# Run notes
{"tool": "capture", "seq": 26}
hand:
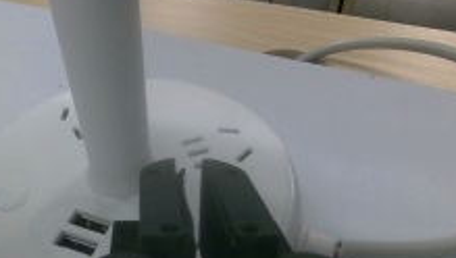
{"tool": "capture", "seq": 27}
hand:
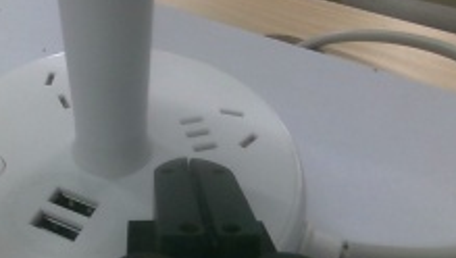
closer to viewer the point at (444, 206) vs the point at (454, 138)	point at (444, 206)
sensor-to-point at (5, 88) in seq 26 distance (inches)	9.2
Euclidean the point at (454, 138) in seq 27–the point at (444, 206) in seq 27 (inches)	1.7
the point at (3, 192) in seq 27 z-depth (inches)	4.5
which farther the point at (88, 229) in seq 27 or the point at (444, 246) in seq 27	point at (444, 246) in seq 27
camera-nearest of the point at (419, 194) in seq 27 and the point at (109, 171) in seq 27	point at (109, 171) in seq 27
